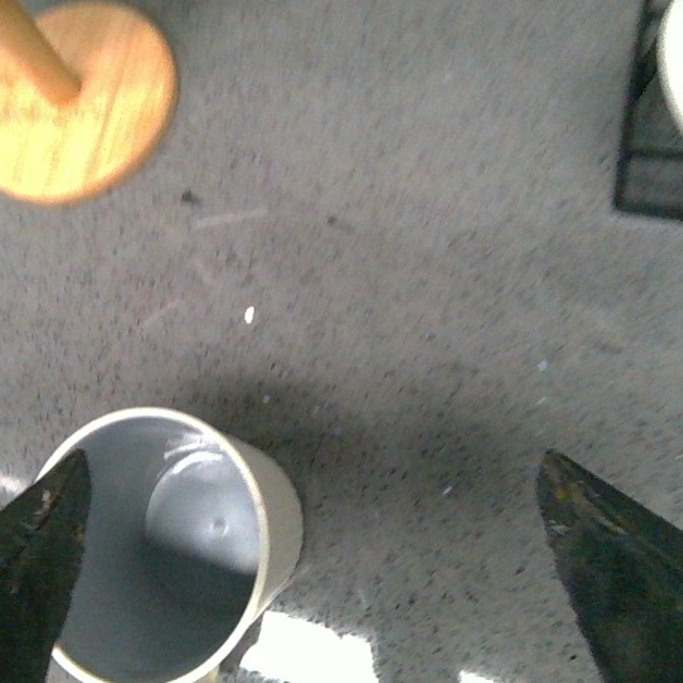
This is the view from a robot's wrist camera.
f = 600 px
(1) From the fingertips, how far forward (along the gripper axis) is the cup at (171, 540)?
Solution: 10.6 centimeters
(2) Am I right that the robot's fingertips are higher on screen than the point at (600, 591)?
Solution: yes
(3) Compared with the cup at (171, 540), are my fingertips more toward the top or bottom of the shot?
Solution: top
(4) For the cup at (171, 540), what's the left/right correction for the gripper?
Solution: 4.5 centimeters to the left
